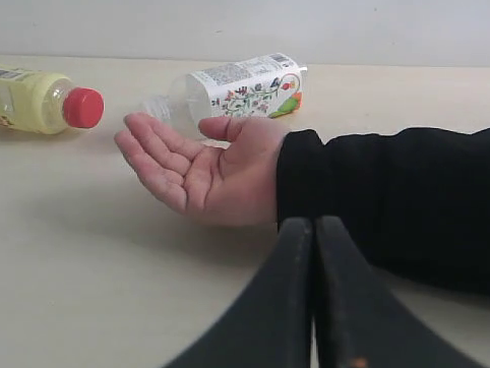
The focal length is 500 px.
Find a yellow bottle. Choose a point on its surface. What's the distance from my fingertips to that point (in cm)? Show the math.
Where the fingertips would meet: pixel (313, 254), depth ≈ 12.0 cm
Yellow bottle: pixel (28, 101), depth ≈ 47.1 cm
Ahead = object depth - fingertip depth = 47.1 - 12.0 = 35.1 cm
Right of the fingertips ≈ -26.0 cm
Down from the fingertips ≈ -4.6 cm
Straight-line distance = √(ahead² + right² + down²) = √(35.1² + (-26.0)² + (-4.6)²) = 43.9 cm
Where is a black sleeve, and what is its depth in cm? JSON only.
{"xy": [461, 196], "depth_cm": 28.8}
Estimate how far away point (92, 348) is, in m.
0.310
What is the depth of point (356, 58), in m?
0.696
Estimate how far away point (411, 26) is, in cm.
66.7
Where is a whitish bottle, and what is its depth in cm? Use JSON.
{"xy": [237, 90], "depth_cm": 49.0}
